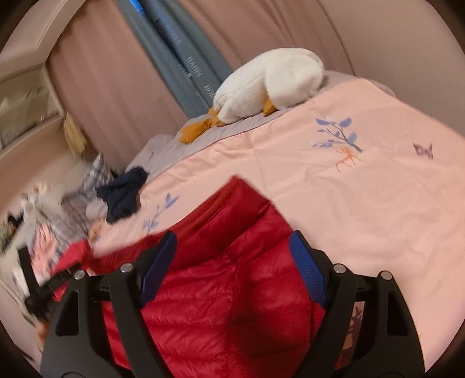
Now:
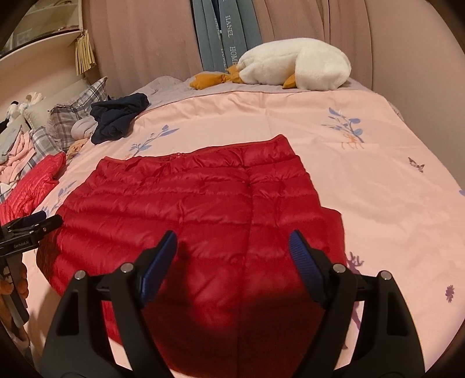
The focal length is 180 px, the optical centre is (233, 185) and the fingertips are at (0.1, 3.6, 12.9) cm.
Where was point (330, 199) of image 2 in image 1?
[331, 250]
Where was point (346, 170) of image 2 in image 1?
[346, 202]
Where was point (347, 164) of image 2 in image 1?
[346, 191]
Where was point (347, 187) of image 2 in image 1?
[349, 226]
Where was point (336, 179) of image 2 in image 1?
[335, 220]
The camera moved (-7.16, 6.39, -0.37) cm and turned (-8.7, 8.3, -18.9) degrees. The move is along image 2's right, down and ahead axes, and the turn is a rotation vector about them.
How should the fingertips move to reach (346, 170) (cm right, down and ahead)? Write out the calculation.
In image 1: (346, 202)
Lens distortion: too large to triangulate
Estimated depth ≈ 26.8 cm
Right of the camera ≈ 20.0 cm
Down from the camera ≈ -2.6 cm
From the fingertips = (right, down, depth) - fingertips = (20.0, -2.6, 26.8) - (0.1, 3.6, 12.9) = (19.9, -6.2, 13.9) cm
Between the fingers? no
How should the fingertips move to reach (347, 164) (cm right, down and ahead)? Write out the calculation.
In image 1: (346, 191)
Lens distortion: too large to triangulate
Estimated depth ≈ 27.9 cm
Right of the camera ≈ 21.1 cm
Down from the camera ≈ -3.8 cm
From the fingertips = (right, down, depth) - fingertips = (21.1, -3.8, 27.9) - (0.1, 3.6, 12.9) = (21.0, -7.4, 15.0) cm
Between the fingers? no
